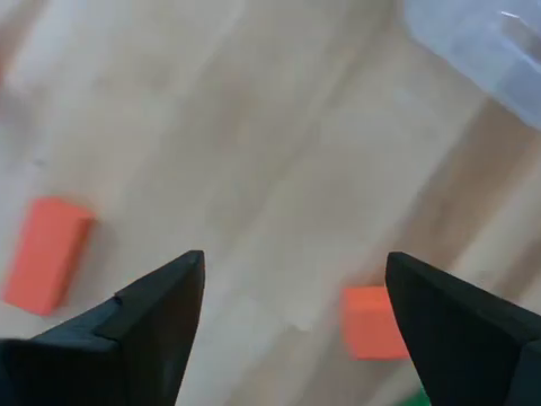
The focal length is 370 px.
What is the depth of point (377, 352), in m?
0.188
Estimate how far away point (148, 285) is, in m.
0.080
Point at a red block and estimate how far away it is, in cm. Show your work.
Position in the image: (371, 332)
Endpoints: (372, 286), (376, 358)
Size in the image = sqrt((376 - 372)**2 + (358 - 286)**2) = 72 px
Actual size ~ 3.8 cm
Depth = focal length * actual size / size in the image = 370 * 3.8 / 72 = 19.5 cm
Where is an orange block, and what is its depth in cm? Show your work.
Position in the image: (58, 224)
Endpoints: (25, 309), (66, 202)
Size in the image = sqrt((66 - 25)**2 + (309 - 202)**2) = 115 px
Actual size ~ 6.4 cm
Depth = focal length * actual size / size in the image = 370 * 6.4 / 115 = 20.6 cm
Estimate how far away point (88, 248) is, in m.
0.211
